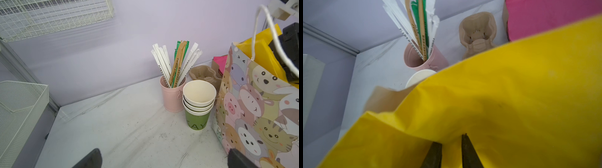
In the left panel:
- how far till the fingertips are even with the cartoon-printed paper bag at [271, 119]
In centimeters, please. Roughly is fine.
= 8
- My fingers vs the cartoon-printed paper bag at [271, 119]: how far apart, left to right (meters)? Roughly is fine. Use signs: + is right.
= 0.16
